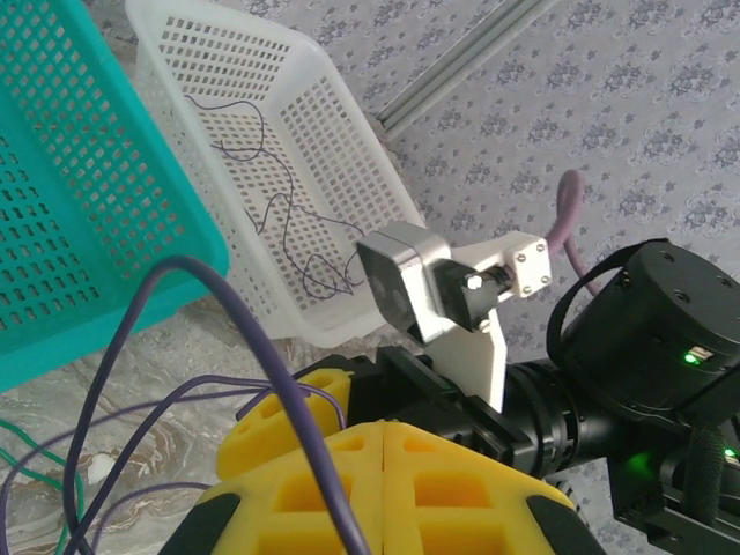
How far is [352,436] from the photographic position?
3.29 inches

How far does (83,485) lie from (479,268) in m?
0.30

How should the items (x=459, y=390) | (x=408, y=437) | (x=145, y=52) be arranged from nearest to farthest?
(x=408, y=437) → (x=459, y=390) → (x=145, y=52)

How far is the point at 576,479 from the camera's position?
0.75 metres

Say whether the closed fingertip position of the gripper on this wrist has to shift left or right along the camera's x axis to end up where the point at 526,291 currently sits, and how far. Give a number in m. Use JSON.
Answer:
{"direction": "right", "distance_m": 0.054}

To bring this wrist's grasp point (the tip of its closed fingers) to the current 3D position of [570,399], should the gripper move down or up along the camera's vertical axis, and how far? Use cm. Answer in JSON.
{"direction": "down", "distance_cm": 2.2}

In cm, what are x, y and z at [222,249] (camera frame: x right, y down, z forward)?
(-11.0, -2.1, 32.5)

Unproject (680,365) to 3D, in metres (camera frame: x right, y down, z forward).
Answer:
(0.118, 0.034, 0.174)

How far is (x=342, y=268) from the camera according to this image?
0.57 meters

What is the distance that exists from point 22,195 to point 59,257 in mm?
55

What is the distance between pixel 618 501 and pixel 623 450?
25mm

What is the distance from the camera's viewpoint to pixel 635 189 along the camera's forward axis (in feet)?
2.18

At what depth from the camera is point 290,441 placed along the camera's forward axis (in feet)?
0.59

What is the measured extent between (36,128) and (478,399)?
0.39 m

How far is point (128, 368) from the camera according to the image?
346mm

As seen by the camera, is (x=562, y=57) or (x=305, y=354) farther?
(x=562, y=57)

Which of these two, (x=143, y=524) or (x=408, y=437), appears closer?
(x=408, y=437)

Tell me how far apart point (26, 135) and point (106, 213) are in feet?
0.31

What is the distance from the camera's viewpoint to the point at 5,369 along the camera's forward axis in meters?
0.21

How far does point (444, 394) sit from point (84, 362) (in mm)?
279

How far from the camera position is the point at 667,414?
203mm

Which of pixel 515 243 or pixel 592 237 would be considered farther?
pixel 592 237

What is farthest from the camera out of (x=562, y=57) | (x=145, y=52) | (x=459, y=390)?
(x=562, y=57)

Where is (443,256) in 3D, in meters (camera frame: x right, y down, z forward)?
(0.025, -0.008, 0.167)

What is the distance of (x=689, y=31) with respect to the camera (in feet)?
1.99

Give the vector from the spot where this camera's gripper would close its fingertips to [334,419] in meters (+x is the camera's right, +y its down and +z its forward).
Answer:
(-0.019, 0.025, 0.100)

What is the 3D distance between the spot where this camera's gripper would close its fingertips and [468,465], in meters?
0.03
